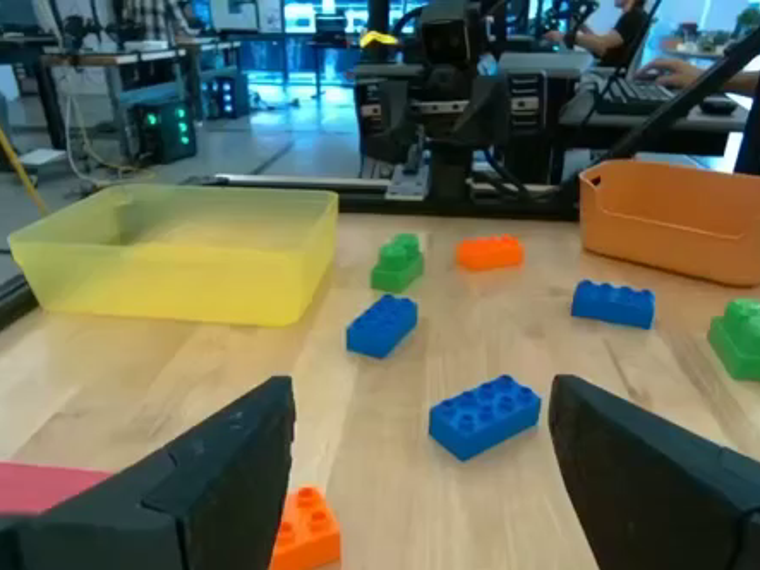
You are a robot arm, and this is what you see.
Of left or right, which half of the picture lacks the green block near (747, 333)? Return JSON.
=> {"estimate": "left"}
If the green block near (747, 333) were moved to exactly where the orange block near (307, 538) is, would it look smaller in the photo? Return JSON.
=> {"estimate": "no"}
Seen from the camera, does reaching the blue block near (476, 419) from its left put the hand between the orange block near (307, 538) and the blue block near (476, 419)? Return JSON.
=> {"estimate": "yes"}
Which side of the green block near (747, 333) would I tap, left or right as seen in the image, to move it closer to the orange block near (307, 538)? Return JSON.
=> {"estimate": "right"}
Pulled directly away from the camera, would the orange block near (307, 538) lead the way ahead of the green block near (747, 333)? Return JSON.
=> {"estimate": "no"}
